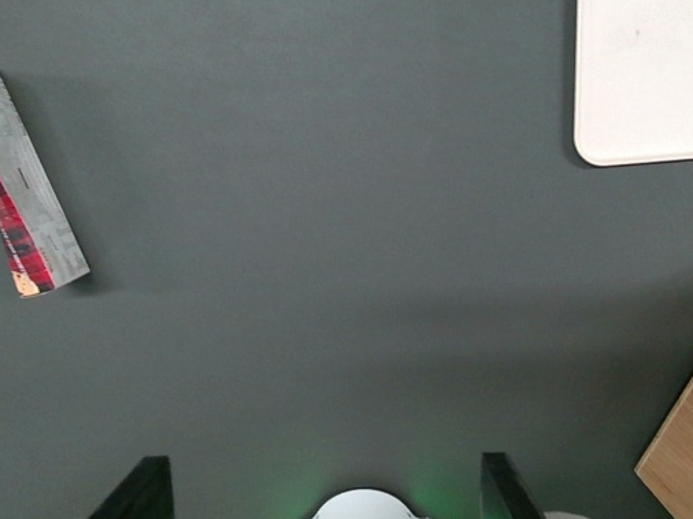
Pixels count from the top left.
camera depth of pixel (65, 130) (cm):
60.7
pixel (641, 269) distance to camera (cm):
62.3
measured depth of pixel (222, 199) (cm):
61.8
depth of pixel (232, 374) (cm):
67.0
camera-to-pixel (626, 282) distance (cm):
62.7
